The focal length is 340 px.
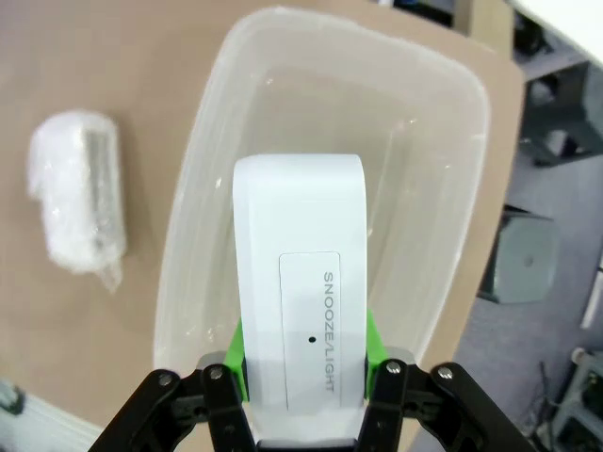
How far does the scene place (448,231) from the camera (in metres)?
0.247

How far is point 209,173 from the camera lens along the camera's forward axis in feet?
0.843

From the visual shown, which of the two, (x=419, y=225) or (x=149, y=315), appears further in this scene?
(x=149, y=315)

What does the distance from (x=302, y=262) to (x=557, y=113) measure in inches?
45.59

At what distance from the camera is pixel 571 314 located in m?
1.371

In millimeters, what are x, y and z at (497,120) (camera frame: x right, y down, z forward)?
(221, -128, 329)

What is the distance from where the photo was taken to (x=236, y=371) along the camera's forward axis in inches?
4.26

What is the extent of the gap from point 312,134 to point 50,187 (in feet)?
0.833

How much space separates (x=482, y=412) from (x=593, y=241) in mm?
1909

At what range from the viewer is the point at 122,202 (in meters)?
0.316

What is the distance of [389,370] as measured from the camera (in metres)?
0.104

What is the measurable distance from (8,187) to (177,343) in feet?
1.025

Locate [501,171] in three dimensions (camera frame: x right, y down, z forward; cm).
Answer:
(22.6, -7.0, 33.9)

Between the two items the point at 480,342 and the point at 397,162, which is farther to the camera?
the point at 480,342

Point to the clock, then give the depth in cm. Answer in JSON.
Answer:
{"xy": [300, 283], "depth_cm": 10.9}

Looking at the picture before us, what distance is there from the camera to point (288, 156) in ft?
0.359

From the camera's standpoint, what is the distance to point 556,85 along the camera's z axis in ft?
3.385

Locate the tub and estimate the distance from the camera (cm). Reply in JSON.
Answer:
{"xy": [443, 217], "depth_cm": 25.5}

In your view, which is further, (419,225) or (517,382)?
(517,382)
